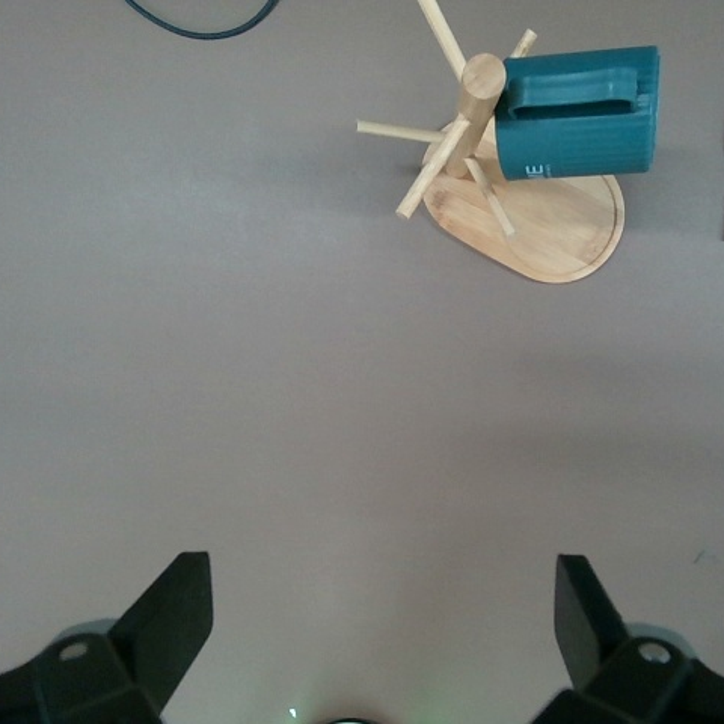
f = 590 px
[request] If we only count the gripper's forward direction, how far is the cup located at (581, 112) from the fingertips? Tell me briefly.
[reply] 20.3 cm along the approach axis.
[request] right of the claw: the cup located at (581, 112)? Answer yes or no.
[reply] yes
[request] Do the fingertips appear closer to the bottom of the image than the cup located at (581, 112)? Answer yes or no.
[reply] Yes.
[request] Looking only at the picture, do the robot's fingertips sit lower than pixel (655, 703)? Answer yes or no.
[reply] No.
